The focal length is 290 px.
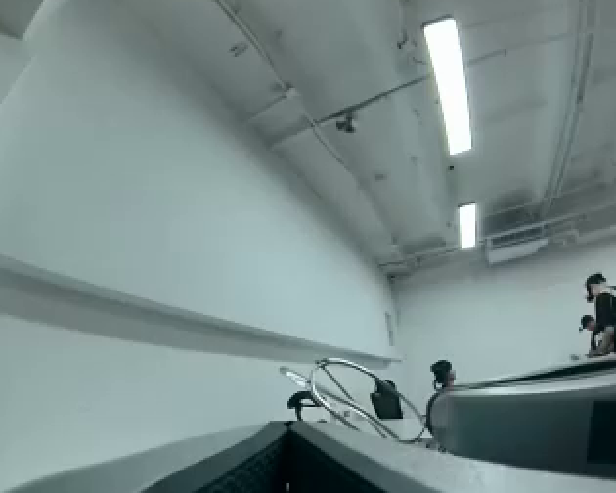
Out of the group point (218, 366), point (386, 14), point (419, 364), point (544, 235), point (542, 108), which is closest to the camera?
point (218, 366)

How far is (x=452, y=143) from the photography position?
87.46 inches

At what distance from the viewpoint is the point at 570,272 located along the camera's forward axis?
4.031 metres

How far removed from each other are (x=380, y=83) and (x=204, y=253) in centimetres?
193.6

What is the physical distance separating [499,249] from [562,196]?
4.259ft

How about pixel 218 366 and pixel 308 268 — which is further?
pixel 308 268

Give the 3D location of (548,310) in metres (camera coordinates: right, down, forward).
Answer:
(3.943, 0.941, 4.006)

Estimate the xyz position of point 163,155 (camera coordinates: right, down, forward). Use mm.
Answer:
(-704, -460, 1345)

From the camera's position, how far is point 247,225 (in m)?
1.820

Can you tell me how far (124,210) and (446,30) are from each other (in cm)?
194.5

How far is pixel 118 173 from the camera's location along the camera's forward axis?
108.7 cm

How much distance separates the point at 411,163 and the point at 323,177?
3.308ft

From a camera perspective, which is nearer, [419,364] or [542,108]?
[542,108]

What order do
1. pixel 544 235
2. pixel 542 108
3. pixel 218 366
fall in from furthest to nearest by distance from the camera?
pixel 544 235 → pixel 542 108 → pixel 218 366

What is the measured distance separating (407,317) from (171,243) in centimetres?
459.6

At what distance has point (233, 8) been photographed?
153.6cm

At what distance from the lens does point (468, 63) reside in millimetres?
1904

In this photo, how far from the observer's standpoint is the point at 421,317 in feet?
15.981

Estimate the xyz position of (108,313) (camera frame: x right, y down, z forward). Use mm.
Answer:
(-806, 258, 1024)

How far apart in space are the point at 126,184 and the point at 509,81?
3.103m

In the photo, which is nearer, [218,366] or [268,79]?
[218,366]

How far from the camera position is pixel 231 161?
188.1 centimetres

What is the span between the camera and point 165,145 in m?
1.375
